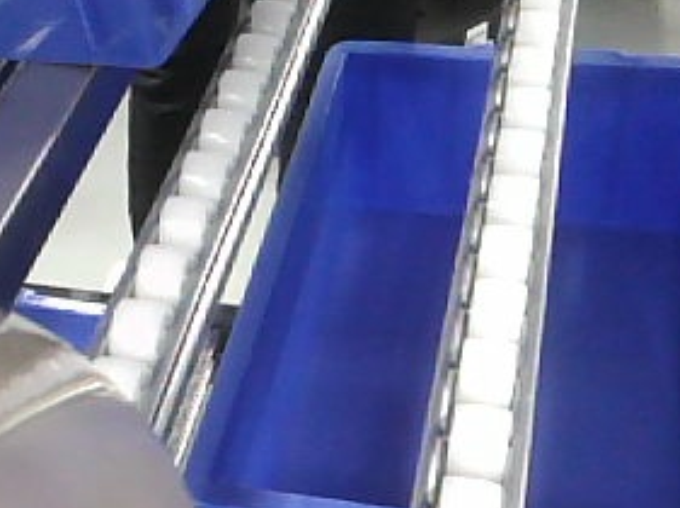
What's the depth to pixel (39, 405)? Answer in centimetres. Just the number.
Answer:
10.3
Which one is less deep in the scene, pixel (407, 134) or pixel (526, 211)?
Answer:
pixel (526, 211)
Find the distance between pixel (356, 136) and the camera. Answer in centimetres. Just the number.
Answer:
106.5
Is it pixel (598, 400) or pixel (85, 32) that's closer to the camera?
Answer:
pixel (85, 32)
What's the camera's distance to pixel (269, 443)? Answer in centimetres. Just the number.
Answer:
89.7
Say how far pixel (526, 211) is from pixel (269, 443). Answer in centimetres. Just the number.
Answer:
39.4
